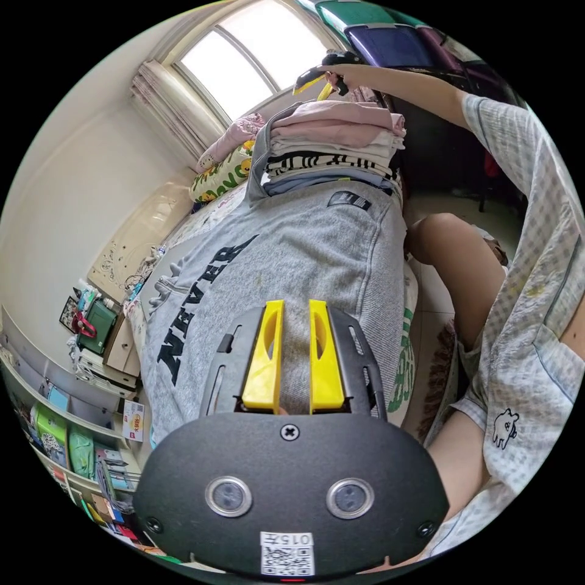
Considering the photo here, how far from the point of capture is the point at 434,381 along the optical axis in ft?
2.292

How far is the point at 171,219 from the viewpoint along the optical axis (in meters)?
2.828

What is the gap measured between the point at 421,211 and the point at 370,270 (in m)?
1.723

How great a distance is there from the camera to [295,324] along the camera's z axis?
28.5 cm

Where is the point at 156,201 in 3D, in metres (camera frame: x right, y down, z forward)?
(-2.860, -2.013, 2.532)

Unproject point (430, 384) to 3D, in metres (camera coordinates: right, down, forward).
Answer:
(0.768, 0.484, 0.705)

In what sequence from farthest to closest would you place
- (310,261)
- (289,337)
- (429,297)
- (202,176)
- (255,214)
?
(202,176), (429,297), (255,214), (310,261), (289,337)

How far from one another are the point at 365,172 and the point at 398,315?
570mm

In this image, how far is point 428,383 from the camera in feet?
2.345

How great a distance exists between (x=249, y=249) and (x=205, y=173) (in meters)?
2.872

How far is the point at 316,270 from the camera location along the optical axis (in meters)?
0.345

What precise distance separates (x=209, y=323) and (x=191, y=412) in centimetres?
23.9

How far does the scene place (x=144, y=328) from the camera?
969mm

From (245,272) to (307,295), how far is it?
23.7cm

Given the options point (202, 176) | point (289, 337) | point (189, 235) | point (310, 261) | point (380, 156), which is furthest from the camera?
point (202, 176)

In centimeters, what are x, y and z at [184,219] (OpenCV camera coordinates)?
(-234.3, -167.2, 299.6)

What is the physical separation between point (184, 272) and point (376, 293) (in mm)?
943

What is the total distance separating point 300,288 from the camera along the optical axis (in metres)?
0.334

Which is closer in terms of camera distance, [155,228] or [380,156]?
[380,156]

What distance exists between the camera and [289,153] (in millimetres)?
624

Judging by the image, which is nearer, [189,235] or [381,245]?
[381,245]

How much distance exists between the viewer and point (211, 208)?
1.852m
